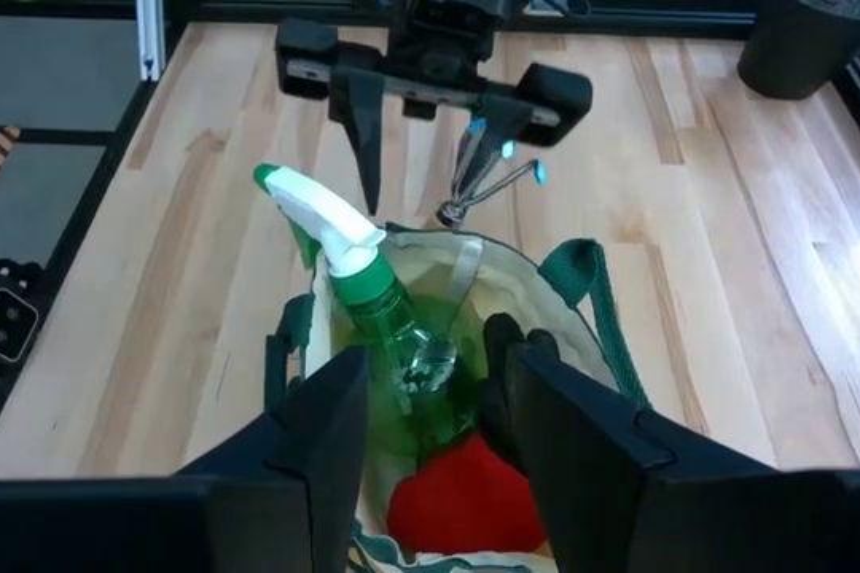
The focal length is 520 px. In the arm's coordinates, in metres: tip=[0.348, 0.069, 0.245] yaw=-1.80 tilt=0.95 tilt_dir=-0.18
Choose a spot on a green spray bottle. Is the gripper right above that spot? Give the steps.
Green spray bottle: pixel (418, 413)
Going straight down, the gripper lands at: (441, 541)
Gap right in the image ≈ -0.012 m
Gap up in the image ≈ 0.051 m
Image right, in the arm's axes = (cos(yaw), sin(yaw)) = (cos(-1.80), sin(-1.80)) = (-0.227, -0.974)
Image up, in the arm's axes = (-sin(yaw), cos(yaw)) = (0.974, -0.227)
Move = gap right × image right + gap up × image up = -0.012 × (-0.227, -0.974) + 0.051 × (0.974, -0.227) = (0.052, 0.000) m
Target = tip + move = (0.348, 0.069) + (0.052, 0.000) = (0.400, 0.069) m
Distance to move = √(0.052² + 0.000²) = 0.052 m
Lined up (within 0.02 m)? 0.052 ≥ 0.02, so no
